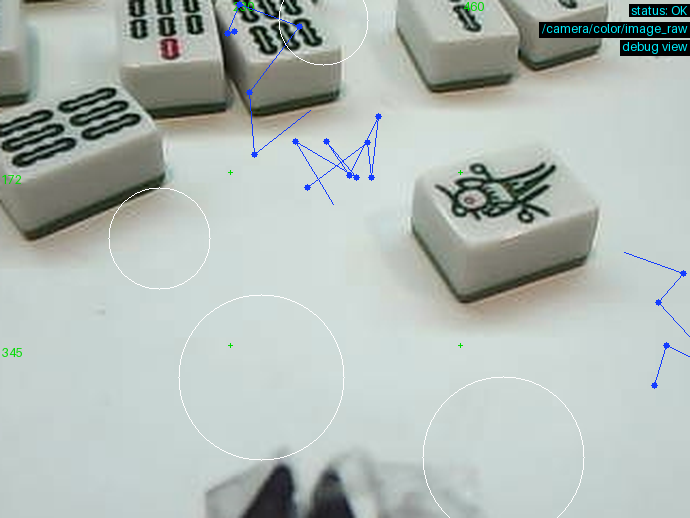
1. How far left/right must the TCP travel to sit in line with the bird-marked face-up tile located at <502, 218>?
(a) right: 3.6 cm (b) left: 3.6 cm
(a) right: 3.6 cm
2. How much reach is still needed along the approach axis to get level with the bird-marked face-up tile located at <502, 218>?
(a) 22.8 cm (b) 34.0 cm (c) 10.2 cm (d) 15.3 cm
(d) 15.3 cm
